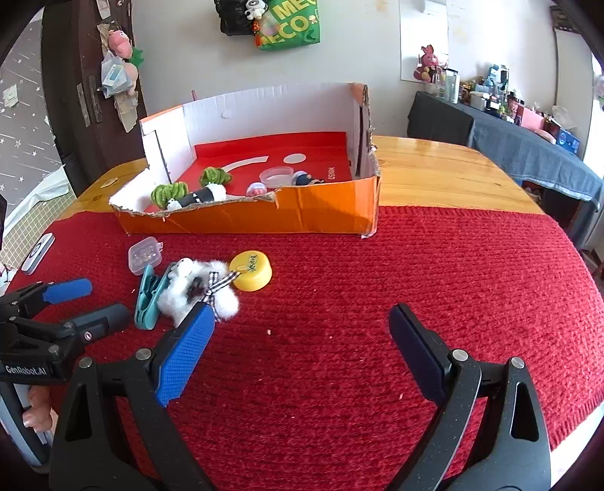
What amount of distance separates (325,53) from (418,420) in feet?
4.706

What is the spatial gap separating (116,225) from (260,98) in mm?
280

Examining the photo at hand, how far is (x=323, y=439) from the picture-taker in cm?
8.4

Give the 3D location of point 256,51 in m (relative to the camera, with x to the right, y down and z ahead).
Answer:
(-0.248, -1.083, 0.996)

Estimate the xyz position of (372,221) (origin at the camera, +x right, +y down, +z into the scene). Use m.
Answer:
(0.058, -0.015, 0.182)

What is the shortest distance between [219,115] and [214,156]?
7.4cm

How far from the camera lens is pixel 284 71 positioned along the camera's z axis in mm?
1078

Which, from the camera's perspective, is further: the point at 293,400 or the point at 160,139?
the point at 160,139

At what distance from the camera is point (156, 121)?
9.94 inches

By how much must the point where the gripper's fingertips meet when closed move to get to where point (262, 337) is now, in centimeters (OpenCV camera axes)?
(-2.4, 2.2, 0.3)

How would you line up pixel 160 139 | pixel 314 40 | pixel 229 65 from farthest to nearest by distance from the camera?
pixel 229 65 > pixel 314 40 > pixel 160 139

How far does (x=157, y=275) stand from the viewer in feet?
0.522

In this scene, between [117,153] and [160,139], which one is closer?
[160,139]

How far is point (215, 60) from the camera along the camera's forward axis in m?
1.037

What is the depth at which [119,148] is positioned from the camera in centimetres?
93.1

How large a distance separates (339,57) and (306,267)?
132.2 cm

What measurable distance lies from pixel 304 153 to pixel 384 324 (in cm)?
27.3

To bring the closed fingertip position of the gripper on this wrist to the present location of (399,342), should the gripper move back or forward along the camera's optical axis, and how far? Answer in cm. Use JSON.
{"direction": "back", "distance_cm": 4.1}

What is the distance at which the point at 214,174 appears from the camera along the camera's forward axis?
0.254 meters

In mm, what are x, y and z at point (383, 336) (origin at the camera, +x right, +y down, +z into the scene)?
(50, 57, 125)

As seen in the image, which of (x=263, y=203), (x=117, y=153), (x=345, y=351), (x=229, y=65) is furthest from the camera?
(x=229, y=65)

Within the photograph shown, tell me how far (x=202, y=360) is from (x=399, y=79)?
1460mm

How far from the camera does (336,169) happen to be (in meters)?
0.285

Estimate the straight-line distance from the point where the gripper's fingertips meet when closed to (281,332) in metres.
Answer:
0.023

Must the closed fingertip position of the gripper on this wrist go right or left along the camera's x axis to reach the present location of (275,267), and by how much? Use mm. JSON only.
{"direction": "left", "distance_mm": 20}

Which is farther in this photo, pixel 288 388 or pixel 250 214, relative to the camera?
pixel 250 214

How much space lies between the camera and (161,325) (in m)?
0.139
